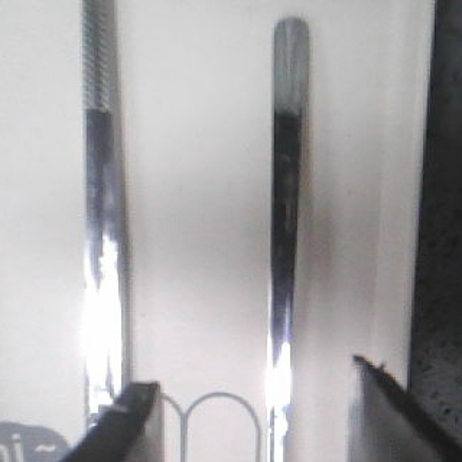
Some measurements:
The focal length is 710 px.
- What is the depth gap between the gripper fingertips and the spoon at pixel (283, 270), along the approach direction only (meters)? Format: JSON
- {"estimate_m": 0.086}
